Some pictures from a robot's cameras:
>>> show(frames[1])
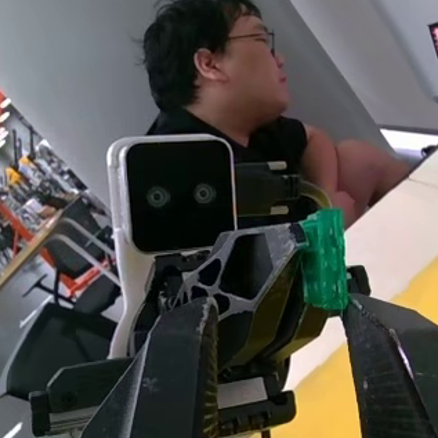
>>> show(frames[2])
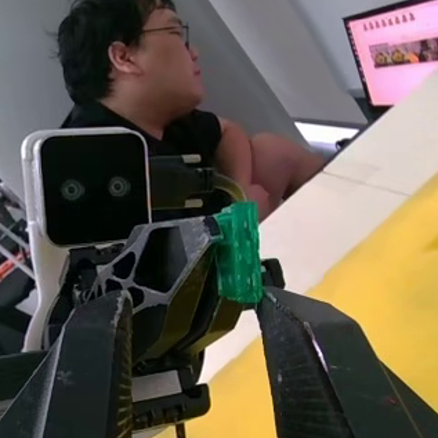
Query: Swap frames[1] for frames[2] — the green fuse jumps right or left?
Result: left
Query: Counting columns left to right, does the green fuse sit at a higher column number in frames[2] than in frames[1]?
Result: no
